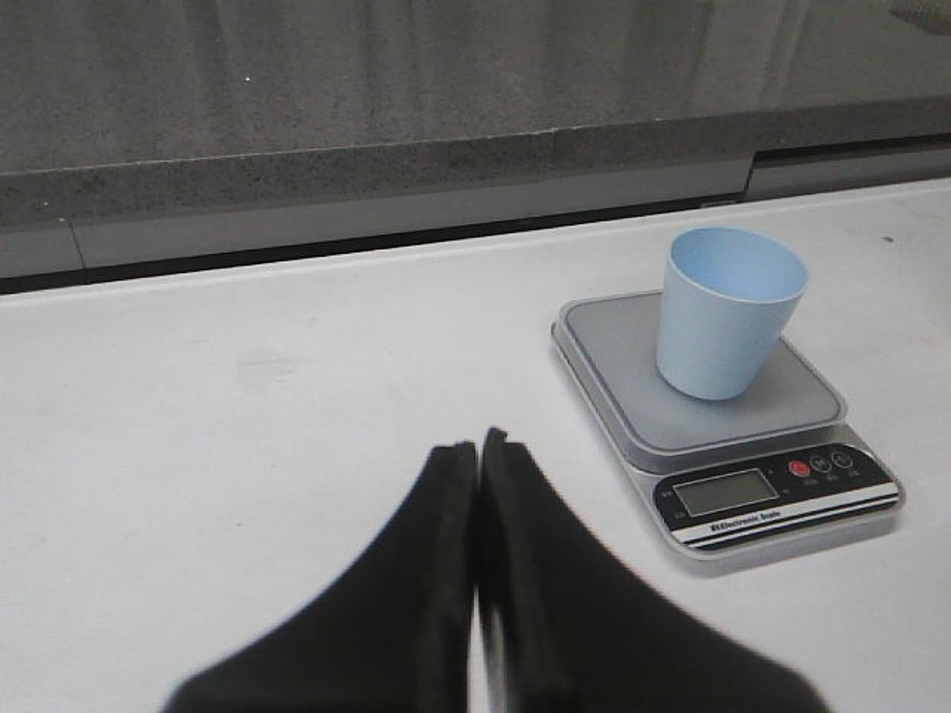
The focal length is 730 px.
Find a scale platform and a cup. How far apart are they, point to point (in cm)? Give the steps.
Scale platform: at (758, 468), depth ≈ 41.6 cm
Cup: at (734, 282), depth ≈ 44.2 cm
Offset across the image ≈ 10.7 cm
Depth offset = 44.2 - 41.6 = 2.6 cm
Total distance = √(offset across the image² + depth offset²) = √(10.7² + 2.6²) = 11.0 cm
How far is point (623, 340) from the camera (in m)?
0.478
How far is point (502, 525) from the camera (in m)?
0.091
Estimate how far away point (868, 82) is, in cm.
73.3
